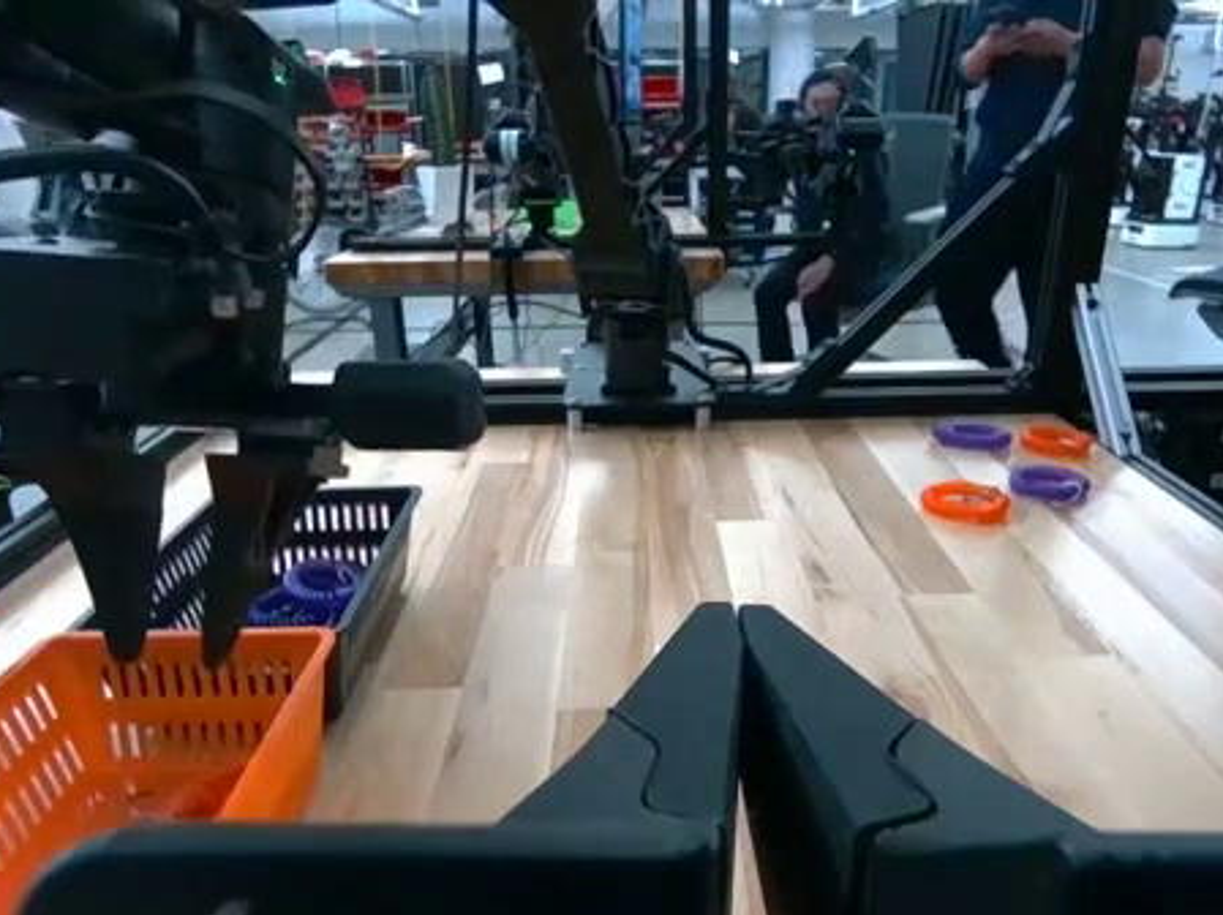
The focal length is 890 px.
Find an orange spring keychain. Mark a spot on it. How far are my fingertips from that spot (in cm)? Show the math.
Where the fingertips would meet: pixel (751, 653), depth ≈ 11.0 cm
Orange spring keychain: pixel (962, 502), depth ≈ 57.9 cm
Ahead = object depth − fingertip depth = 57.9 − 11.0 = 46.9 cm
Right of the fingertips ≈ 18.3 cm
Down from the fingertips ≈ -1.7 cm
Total distance = √(ahead² + right² + down²) = √(46.9² + 18.3² + (-1.7)²) = 50.4 cm
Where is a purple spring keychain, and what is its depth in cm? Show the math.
Location: (1052, 486)
Edges: (1011, 486), (1090, 486)
Apparent span = 1090 − 1011 = 79 px
Actual span ≈ 5.2 cm
Distance = focal length × actual span ÷ apparent span = 890 × 5.2 ÷ 79 = 58.6 cm
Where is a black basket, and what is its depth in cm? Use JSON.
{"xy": [355, 518], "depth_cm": 48.5}
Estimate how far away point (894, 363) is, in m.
0.842
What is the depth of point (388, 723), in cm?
38.2
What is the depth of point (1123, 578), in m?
0.496
